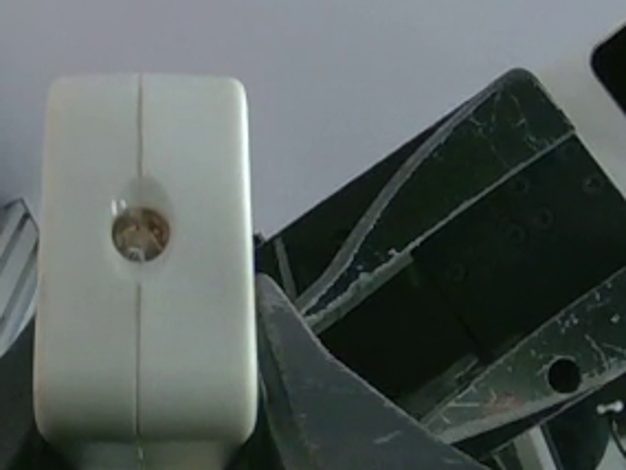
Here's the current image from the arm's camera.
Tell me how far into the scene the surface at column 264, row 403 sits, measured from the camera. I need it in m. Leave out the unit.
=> 0.101
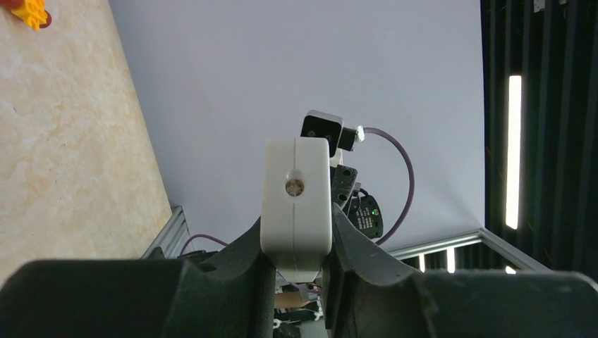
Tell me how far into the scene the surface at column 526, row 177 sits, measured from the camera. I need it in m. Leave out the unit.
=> 2.280
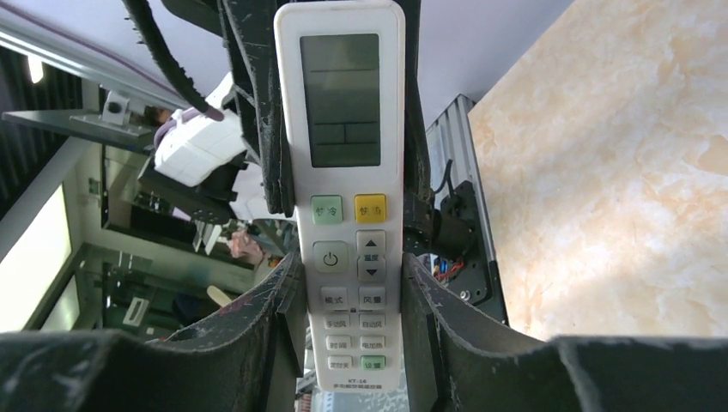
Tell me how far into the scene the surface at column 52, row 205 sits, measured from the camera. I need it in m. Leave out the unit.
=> 3.854
